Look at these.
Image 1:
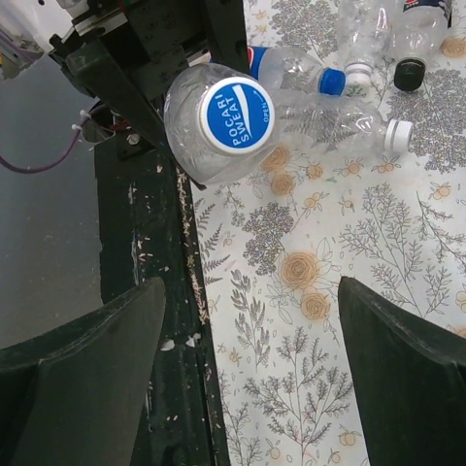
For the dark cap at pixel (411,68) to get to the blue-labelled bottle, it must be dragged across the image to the left.
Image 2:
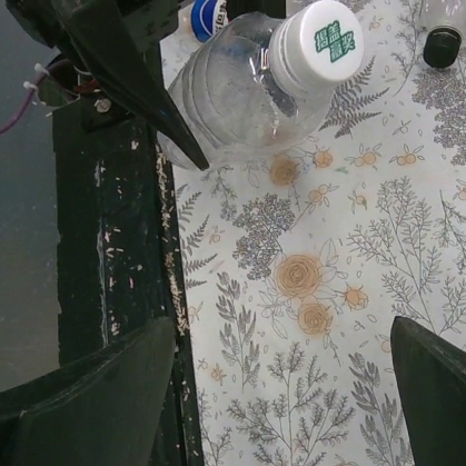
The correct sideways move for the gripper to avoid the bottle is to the right.
